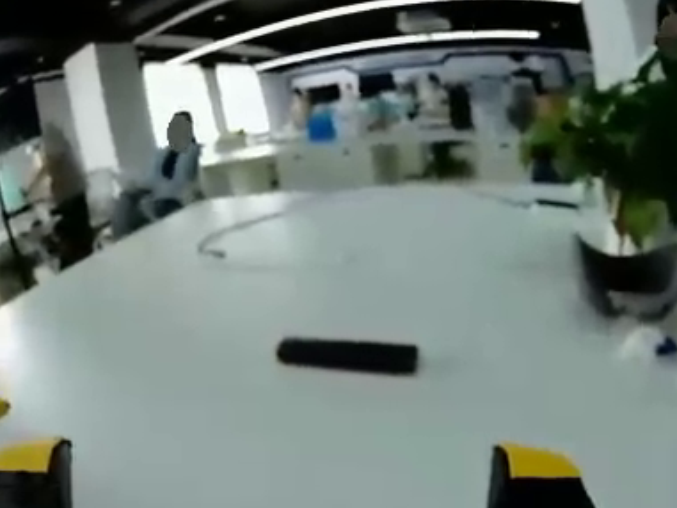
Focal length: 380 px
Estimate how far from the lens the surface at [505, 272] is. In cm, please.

51.6 cm

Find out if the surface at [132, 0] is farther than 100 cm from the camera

yes

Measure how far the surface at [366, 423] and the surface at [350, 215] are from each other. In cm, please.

61.5 cm

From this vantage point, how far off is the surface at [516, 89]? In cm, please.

261.2 cm

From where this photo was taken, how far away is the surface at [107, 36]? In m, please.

2.795 m

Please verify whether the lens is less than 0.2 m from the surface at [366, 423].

no

